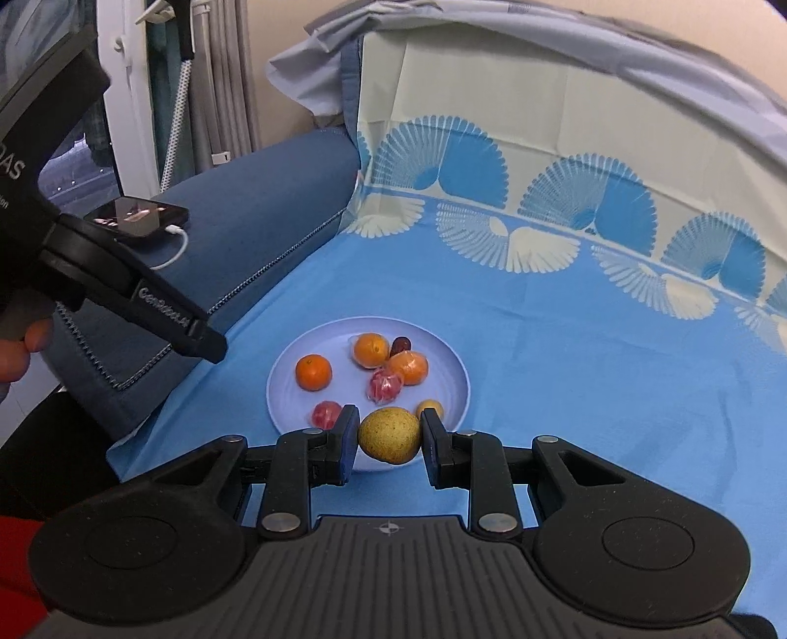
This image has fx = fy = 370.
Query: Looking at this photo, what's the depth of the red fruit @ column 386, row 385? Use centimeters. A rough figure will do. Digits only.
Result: 35
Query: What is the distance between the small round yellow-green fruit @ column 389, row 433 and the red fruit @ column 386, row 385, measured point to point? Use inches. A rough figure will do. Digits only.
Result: 9
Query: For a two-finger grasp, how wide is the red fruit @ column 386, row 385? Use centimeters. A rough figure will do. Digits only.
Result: 3
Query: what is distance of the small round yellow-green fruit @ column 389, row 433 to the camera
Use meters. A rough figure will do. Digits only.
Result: 0.13
